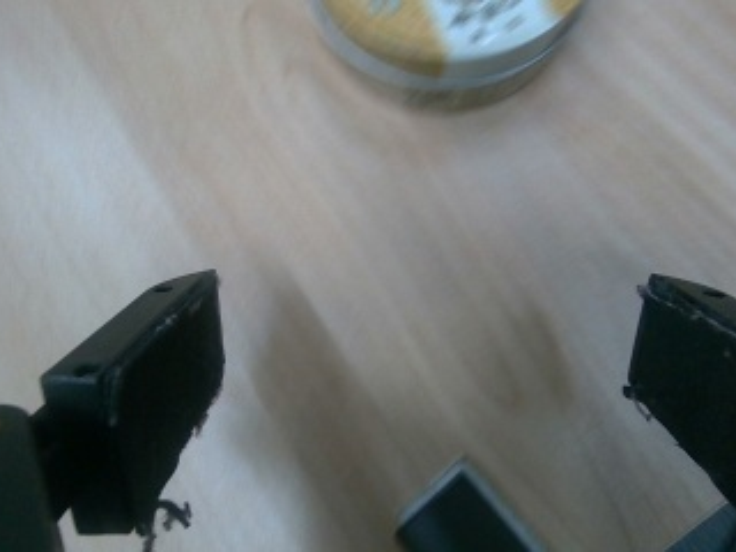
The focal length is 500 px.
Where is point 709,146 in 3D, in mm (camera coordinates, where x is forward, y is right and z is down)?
(126, 88, -33)

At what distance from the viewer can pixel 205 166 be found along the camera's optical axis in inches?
5.08

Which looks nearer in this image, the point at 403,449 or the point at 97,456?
the point at 97,456

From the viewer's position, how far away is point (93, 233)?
12.7 centimetres

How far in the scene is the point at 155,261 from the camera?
12.5 cm

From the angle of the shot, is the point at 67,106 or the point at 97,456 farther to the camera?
the point at 67,106

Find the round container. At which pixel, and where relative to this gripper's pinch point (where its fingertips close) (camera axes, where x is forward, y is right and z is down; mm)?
[447,40], offset (-4, 7, -58)

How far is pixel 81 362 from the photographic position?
0.208 ft

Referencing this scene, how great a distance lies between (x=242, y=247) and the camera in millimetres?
125

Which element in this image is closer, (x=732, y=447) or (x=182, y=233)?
(x=732, y=447)

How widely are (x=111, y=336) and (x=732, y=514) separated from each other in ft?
0.430

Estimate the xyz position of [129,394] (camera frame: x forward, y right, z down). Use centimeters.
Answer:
(6.5, -3.1, 1.5)

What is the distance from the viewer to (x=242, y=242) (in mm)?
125

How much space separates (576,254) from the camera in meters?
0.122

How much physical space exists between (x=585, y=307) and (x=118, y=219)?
118 millimetres

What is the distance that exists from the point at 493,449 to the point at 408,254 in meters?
0.050

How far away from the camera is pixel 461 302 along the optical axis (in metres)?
0.120

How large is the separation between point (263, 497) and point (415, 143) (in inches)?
3.65
